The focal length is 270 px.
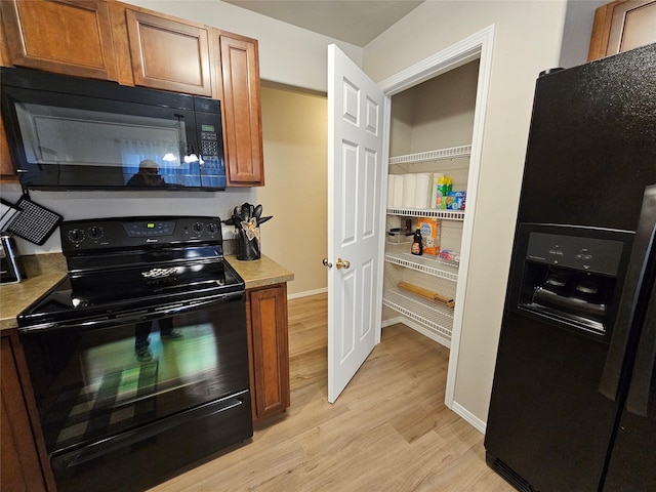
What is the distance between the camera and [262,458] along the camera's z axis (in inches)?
54.2

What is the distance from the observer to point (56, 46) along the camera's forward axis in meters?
1.10

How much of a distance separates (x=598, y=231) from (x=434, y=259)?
130 cm

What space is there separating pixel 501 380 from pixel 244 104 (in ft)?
6.12

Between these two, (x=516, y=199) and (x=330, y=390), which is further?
(x=330, y=390)

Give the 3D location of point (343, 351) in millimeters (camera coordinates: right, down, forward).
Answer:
(104, 686, 1768)

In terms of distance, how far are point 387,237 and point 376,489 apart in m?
1.70

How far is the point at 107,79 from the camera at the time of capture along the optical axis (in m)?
1.20

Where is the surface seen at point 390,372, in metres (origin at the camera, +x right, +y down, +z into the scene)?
(0.47, 0.95, 2.04)

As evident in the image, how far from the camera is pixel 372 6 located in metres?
1.62

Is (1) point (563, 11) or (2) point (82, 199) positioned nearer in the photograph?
(1) point (563, 11)

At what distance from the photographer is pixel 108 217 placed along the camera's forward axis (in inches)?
57.7

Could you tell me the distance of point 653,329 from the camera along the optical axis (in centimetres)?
74

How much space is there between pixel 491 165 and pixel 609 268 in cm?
68

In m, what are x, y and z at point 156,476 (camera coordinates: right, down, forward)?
(-0.77, 1.04, 1.22)

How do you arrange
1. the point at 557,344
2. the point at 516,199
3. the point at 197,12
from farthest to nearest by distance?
the point at 197,12
the point at 516,199
the point at 557,344

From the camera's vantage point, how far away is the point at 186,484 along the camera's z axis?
1.26 meters

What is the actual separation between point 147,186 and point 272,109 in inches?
81.6

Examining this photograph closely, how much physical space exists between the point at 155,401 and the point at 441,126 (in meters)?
2.60

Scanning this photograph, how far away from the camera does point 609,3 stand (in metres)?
1.13

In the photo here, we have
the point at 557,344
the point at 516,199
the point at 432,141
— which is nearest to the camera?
the point at 557,344

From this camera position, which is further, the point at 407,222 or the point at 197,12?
the point at 407,222

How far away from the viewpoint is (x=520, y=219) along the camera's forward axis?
1.09 meters
